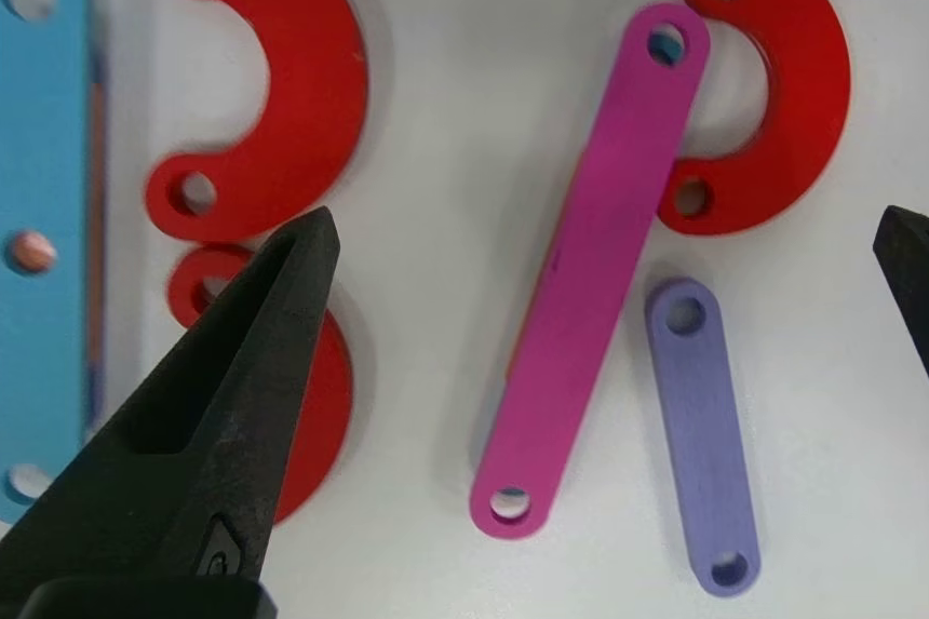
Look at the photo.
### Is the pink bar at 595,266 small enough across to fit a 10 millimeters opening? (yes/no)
no

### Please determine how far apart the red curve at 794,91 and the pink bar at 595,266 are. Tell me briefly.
Around 62 millimeters, point to point.

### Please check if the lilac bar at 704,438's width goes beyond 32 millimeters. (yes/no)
no

